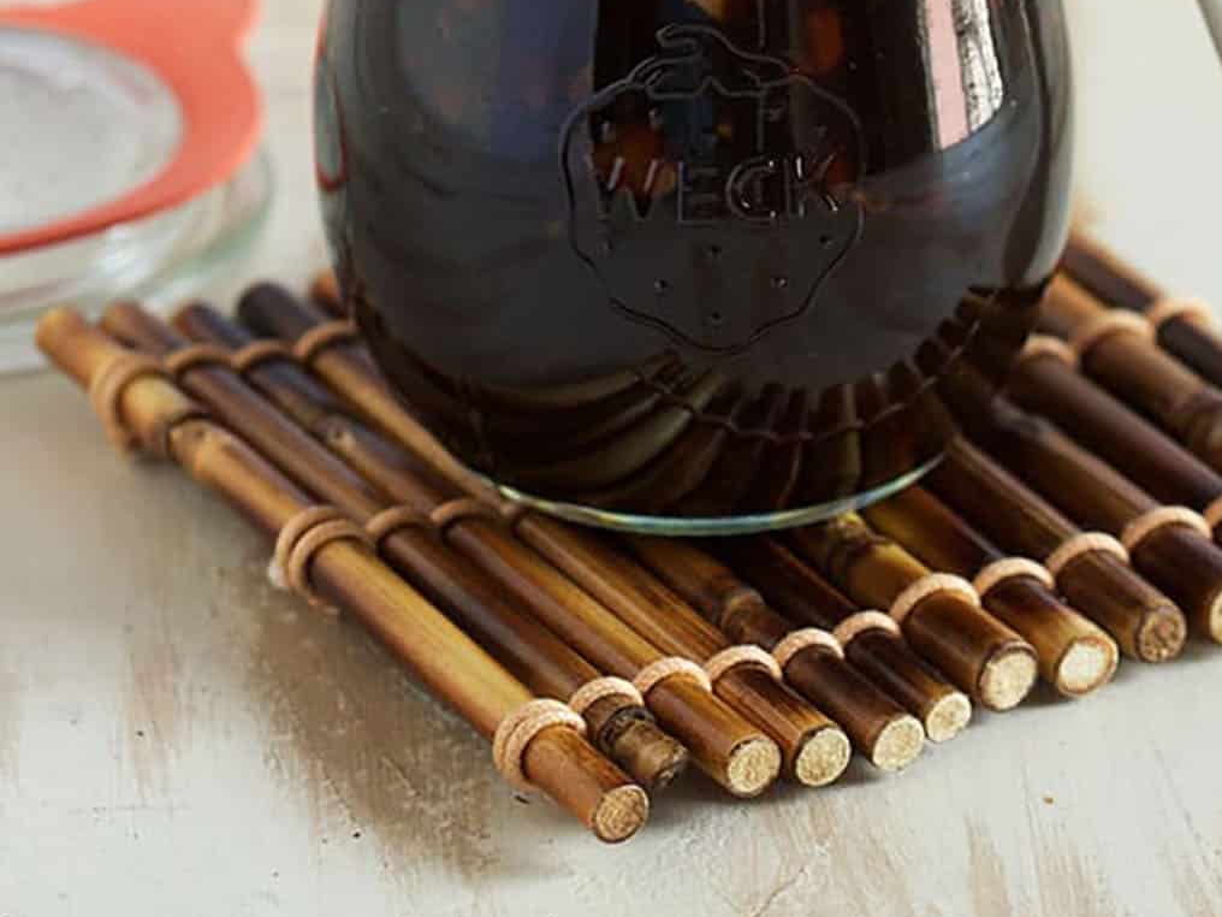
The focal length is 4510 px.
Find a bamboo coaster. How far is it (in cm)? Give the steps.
Pixel: (354, 578)
Opposite edges: (51, 314), (639, 826)
Size in pixels = √((639 - 51)² + (826 - 314)²) = 780 px
Real size ≈ 7.4 cm
Distance from the camera = focal length · real size / size in pixels = 4510 · 7.4 / 780 = 42.8 cm
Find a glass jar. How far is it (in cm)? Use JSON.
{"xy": [698, 33], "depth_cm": 40.5}
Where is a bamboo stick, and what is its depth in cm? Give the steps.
Pixel: (614, 583)
Opposite edges: (249, 293), (842, 764)
Size in pixels = √((842 - 249)² + (764 - 293)²) = 757 px
Real size ≈ 7.1 cm
Distance from the camera = focal length · real size / size in pixels = 4510 · 7.1 / 757 = 42.3 cm
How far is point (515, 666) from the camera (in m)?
0.42
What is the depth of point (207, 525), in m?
0.45
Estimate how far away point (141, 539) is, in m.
0.45
